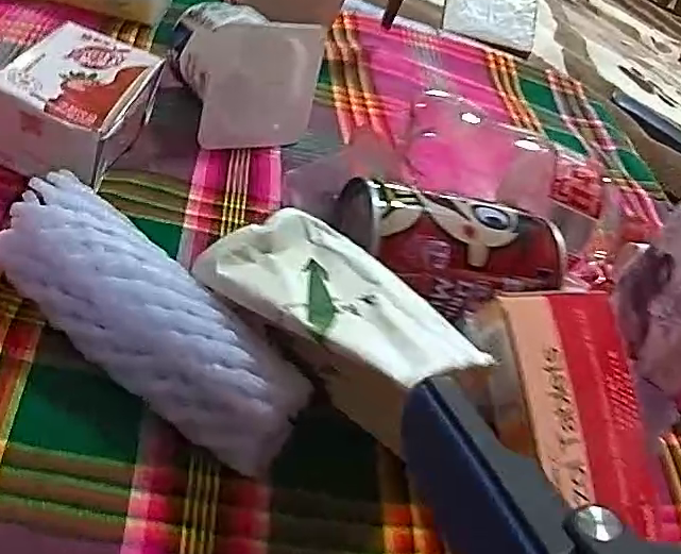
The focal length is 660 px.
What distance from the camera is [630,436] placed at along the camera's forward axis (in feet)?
0.67

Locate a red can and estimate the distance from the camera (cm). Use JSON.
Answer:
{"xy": [460, 239], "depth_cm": 22.7}

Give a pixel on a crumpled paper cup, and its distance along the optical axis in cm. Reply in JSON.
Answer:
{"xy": [330, 300], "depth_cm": 18.0}

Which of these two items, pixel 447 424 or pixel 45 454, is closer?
pixel 447 424

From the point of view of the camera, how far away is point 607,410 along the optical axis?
0.20 metres

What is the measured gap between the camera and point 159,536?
15.8 centimetres

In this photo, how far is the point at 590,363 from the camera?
0.21 metres

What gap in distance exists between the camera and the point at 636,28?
139.2 cm

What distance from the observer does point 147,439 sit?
177mm

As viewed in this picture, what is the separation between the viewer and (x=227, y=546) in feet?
0.54

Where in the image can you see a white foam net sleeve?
(150, 332)

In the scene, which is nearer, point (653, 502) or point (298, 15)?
point (653, 502)

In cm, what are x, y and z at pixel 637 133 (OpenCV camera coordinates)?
(36.9, -15.5, 72.1)

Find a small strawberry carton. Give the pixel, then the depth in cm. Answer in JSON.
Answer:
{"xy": [72, 101], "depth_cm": 22.5}

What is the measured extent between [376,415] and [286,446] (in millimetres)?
29

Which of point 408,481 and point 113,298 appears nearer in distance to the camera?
point 113,298

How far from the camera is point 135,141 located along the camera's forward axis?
0.27 meters

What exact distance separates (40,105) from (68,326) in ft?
0.28

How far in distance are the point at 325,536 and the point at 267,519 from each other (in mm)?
18

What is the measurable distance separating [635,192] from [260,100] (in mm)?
297

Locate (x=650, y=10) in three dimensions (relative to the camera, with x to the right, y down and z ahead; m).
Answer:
(0.973, -0.725, 1.679)
